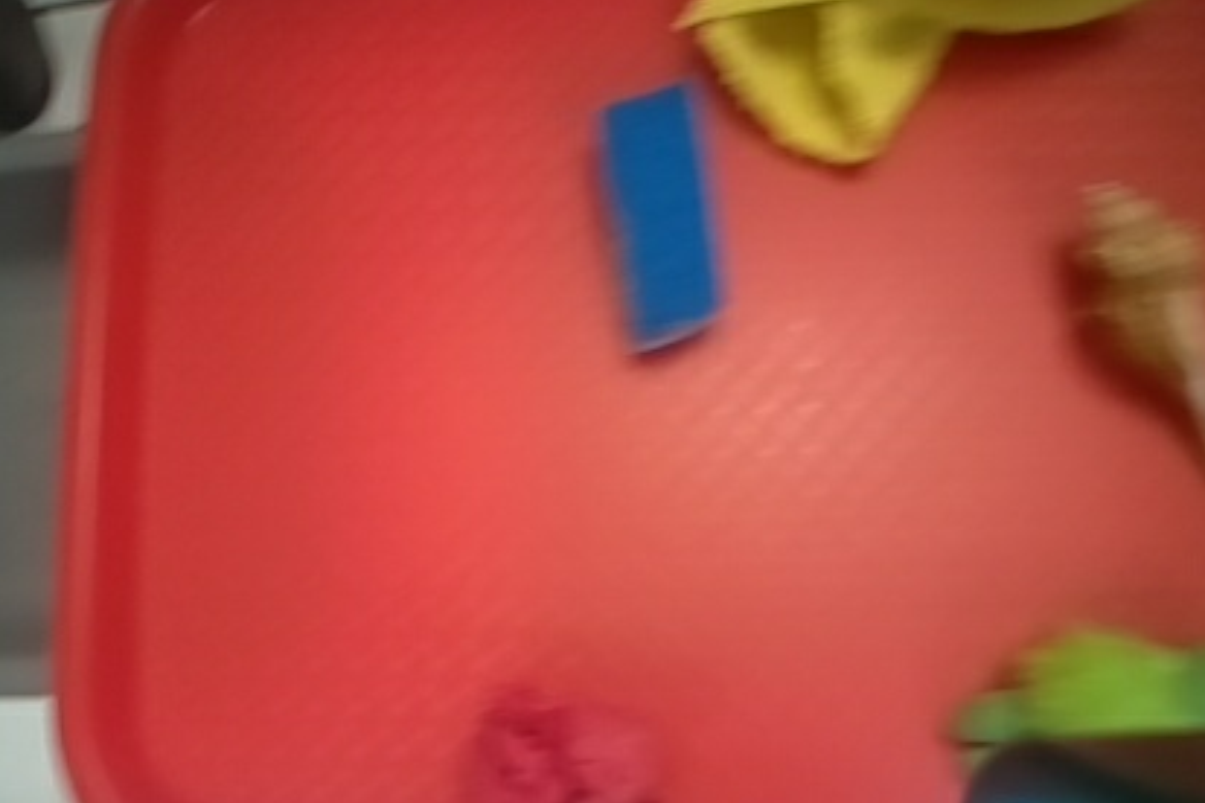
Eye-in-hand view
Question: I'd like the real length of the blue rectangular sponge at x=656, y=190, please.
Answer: 0.067 m.

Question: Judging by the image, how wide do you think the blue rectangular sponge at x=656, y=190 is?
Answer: 0.026 m.

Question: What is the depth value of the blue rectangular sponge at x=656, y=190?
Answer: 0.250 m.

